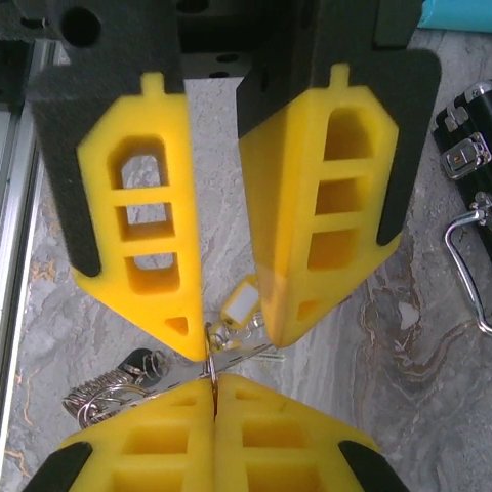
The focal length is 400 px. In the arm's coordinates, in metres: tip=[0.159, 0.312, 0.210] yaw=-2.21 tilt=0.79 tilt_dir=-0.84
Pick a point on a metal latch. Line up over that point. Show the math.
Metal latch: at (467, 156)
Going straight down, the gripper lands at: (160, 389)
Error right in the picture ≈ 0.247 m
Error up in the picture ≈ 0.175 m
Picture right, in the arm's axes = (cos(yaw), sin(yaw)) = (cos(-2.21), sin(-2.21)) = (-0.597, -0.803)
Picture up, in the arm's axes = (-sin(yaw), cos(yaw)) = (0.803, -0.597)
Move = error right × picture right + error up × picture up = 0.247 × (-0.597, -0.803) + 0.175 × (0.803, -0.597) = (-0.007, -0.303) m
Goal = tip + move = (0.159, 0.312) + (-0.007, -0.303) = (0.152, 0.009) m
Length of the move = √((-0.007)² + (-0.303)²) = 0.303 m
Lined up before moving (within 0.02 m)? 0.303 ≥ 0.02, so no
